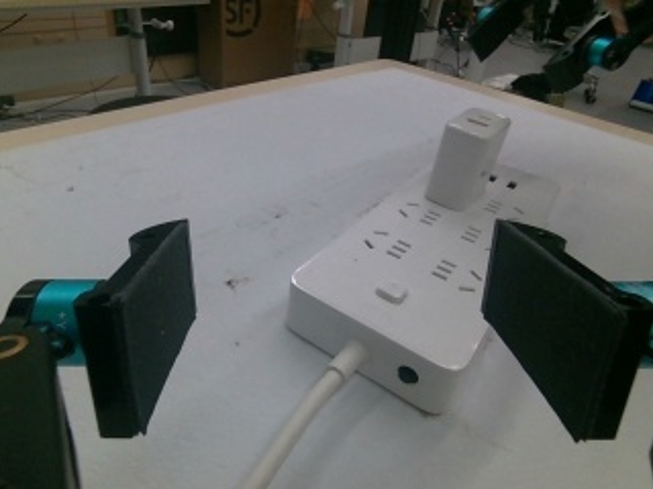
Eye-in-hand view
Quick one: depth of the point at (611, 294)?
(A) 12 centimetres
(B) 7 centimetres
B
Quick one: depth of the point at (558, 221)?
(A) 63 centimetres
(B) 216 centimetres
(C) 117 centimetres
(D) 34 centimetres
D
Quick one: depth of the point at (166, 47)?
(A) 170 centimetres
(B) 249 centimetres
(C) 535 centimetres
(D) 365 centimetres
B
